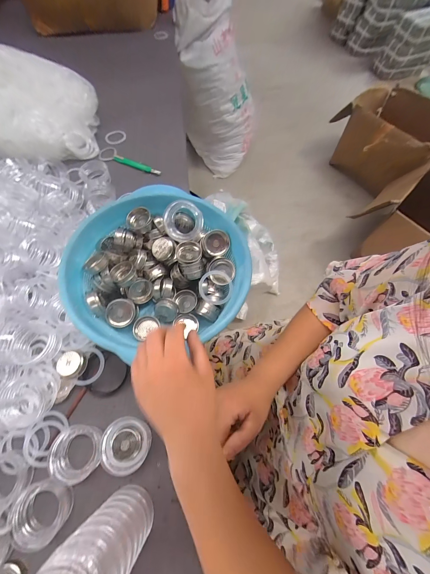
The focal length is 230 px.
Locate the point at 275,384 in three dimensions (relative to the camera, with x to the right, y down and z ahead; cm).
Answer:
(8.4, 13.5, 32.3)

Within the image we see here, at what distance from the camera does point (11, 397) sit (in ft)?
1.169

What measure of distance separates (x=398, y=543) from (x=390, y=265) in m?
0.247

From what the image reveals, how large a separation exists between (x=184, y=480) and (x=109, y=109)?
1600 mm

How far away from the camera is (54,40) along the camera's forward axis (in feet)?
3.191

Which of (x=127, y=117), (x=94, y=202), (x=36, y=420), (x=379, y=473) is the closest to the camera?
(x=379, y=473)

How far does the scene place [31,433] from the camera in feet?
1.156

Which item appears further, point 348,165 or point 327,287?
point 348,165

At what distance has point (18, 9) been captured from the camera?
2.915 ft

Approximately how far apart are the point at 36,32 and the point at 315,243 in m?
1.583

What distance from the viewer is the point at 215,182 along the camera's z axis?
5.380ft

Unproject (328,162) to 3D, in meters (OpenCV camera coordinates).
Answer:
(0.782, -0.858, 1.609)

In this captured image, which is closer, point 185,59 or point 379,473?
point 379,473

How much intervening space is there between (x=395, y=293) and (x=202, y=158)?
5.428 feet

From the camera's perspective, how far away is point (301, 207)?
144.7 centimetres

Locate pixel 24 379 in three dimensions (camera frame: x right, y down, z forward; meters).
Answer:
(-0.308, 0.149, 0.376)

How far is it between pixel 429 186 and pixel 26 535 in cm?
157.4

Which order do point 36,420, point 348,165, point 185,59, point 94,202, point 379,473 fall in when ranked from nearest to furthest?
1. point 379,473
2. point 36,420
3. point 94,202
4. point 185,59
5. point 348,165

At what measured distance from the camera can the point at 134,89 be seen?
1142 mm

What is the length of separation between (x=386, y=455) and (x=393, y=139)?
162.5 cm

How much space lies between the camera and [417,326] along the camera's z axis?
0.210 meters

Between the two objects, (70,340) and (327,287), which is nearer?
(327,287)

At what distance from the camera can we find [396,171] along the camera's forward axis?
1.294 m
